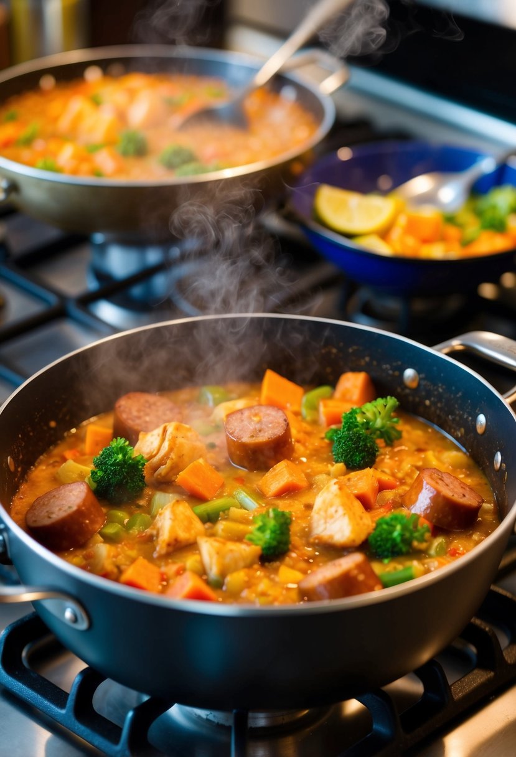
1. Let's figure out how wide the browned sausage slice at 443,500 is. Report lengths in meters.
About 0.029 m.
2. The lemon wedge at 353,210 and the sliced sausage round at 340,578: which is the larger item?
The lemon wedge is larger.
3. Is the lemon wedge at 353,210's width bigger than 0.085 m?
No
